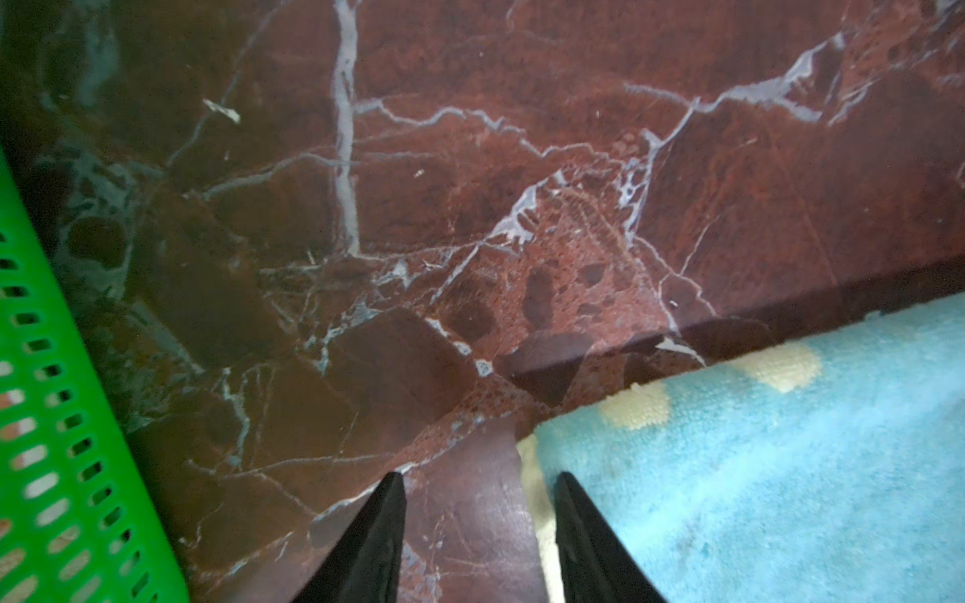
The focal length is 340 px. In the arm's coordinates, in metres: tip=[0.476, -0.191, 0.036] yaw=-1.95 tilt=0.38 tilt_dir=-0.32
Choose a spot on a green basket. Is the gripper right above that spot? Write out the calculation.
Green basket: at (85, 547)
Where the gripper would land: (479, 449)
Error right in the image ≈ -0.107 m
Error up in the image ≈ -0.012 m
Image right, in the arm's axes = (cos(yaw), sin(yaw)) = (cos(-1.95), sin(-1.95)) = (-0.370, -0.929)
Image up, in the arm's axes = (-sin(yaw), cos(yaw)) = (0.929, -0.370)
Move = error right * image right + error up * image up = -0.107 * (-0.370, -0.929) + (-0.012) * (0.929, -0.370) = (0.028, 0.104) m
Goal = tip + move = (0.476, -0.191) + (0.028, 0.104) = (0.504, -0.087) m
Distance to move = sqrt(0.028^2 + 0.104^2) = 0.108 m
Lined up (within 0.02 m)? 0.108 >= 0.02, so no
